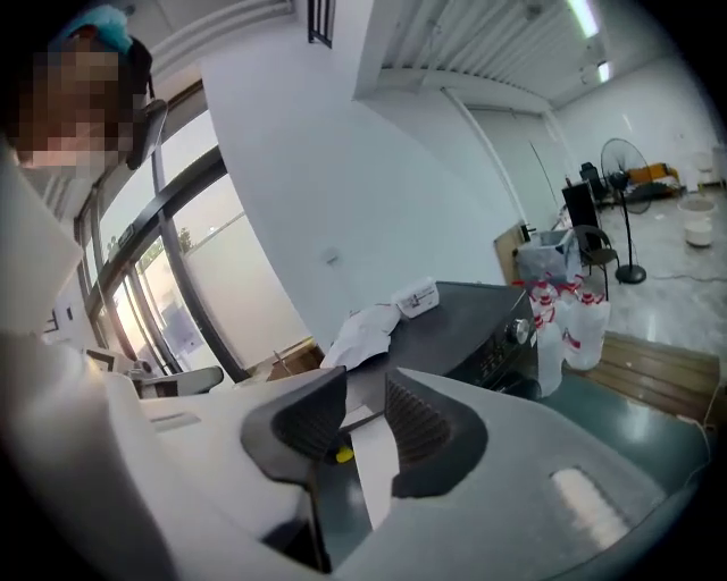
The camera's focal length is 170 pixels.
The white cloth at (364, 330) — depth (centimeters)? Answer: 50.2 centimeters.
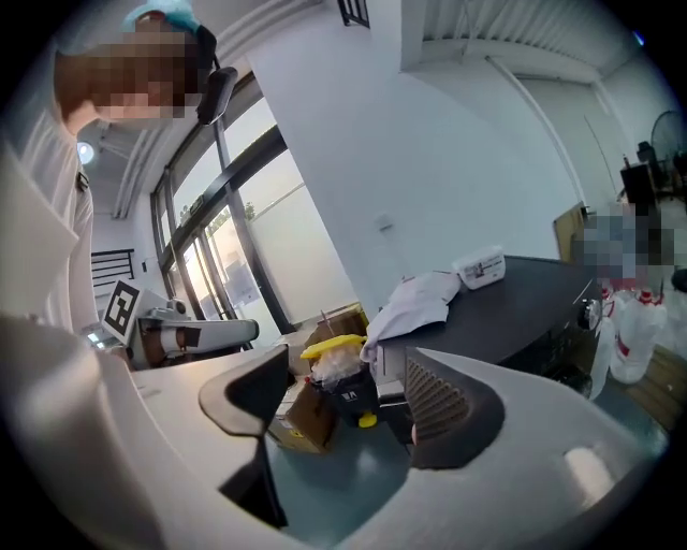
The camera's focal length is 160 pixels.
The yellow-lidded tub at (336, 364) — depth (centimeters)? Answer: 82.3 centimeters.
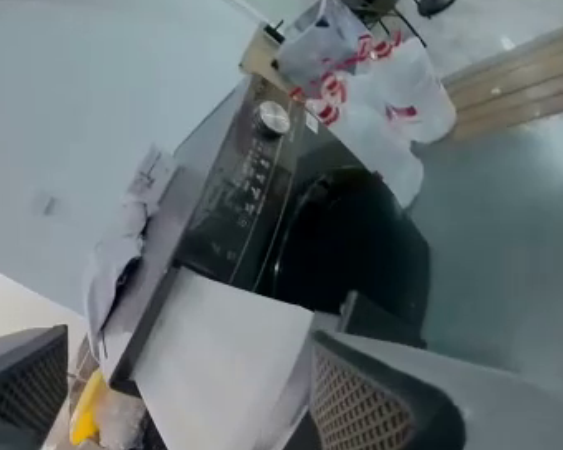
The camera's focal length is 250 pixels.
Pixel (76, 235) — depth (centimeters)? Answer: 81.8 centimeters.
